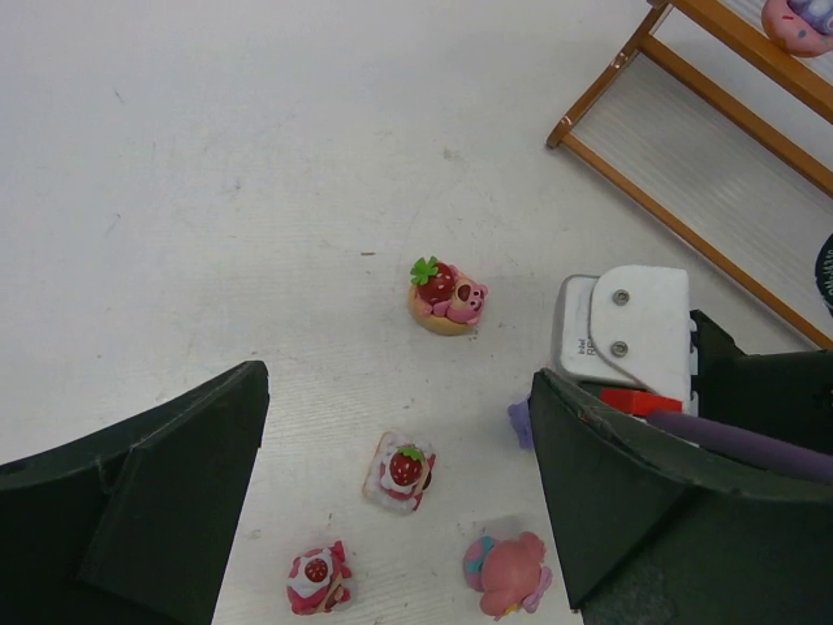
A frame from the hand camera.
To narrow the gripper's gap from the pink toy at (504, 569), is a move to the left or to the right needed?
Right

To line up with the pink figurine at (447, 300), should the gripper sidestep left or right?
Right

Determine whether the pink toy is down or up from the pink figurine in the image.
Down

